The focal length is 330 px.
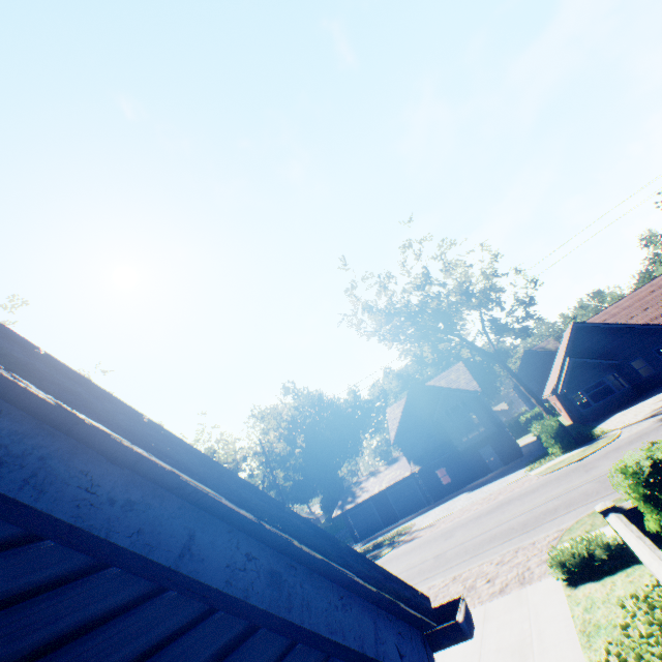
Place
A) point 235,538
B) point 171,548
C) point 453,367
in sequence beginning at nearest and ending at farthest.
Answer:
point 171,548
point 235,538
point 453,367

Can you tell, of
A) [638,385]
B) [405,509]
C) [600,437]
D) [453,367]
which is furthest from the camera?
[453,367]

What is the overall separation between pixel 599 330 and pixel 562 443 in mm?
14564

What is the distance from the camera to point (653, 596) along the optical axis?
638 cm

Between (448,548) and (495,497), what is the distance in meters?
6.72

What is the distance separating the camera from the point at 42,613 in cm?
101

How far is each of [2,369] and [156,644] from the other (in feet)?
3.59

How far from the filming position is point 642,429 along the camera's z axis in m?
17.6

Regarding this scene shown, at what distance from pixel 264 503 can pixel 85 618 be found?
2.09 feet

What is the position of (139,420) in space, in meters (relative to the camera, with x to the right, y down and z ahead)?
(-0.64, 0.30, 1.10)

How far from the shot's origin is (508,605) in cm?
877

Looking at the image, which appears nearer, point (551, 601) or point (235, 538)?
point (235, 538)

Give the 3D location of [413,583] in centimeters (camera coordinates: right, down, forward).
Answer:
(356, 1094, 1432)

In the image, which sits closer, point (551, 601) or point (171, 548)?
point (171, 548)

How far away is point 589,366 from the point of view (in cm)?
2938

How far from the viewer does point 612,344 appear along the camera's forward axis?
29844mm

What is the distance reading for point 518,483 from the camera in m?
21.2

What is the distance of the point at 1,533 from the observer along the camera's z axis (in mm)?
1047

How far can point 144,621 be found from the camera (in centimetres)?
120

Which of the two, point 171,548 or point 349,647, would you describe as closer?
point 171,548

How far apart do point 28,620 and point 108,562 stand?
32 cm

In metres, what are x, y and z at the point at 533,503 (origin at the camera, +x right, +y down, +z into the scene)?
(9.73, 8.29, 15.93)

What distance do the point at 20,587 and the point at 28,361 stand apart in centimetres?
70
